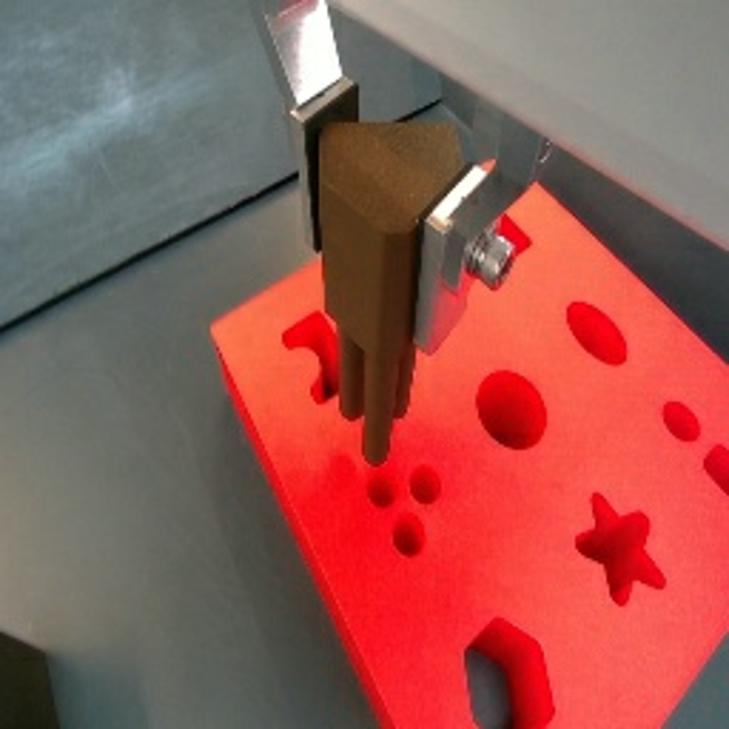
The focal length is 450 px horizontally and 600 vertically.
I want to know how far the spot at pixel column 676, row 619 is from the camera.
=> It's 18.3 centimetres away.
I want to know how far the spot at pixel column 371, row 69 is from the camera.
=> It's 40.1 centimetres away.
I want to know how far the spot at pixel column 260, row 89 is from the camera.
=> It's 36.1 centimetres away.
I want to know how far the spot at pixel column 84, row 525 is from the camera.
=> It's 24.3 centimetres away.
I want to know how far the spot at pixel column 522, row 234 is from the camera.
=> It's 28.6 centimetres away.
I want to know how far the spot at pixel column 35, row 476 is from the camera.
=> It's 25.5 centimetres away.
